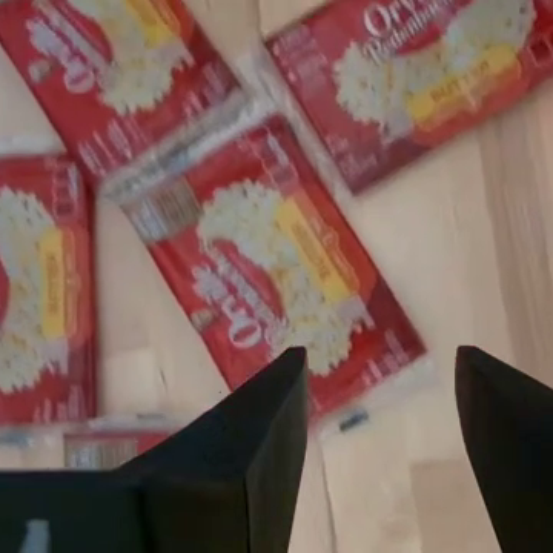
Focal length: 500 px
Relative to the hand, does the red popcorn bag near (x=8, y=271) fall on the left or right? left
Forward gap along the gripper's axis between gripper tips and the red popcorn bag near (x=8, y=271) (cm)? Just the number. 17.2
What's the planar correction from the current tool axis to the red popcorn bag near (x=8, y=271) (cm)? 20.3 to the left; 4.0 down
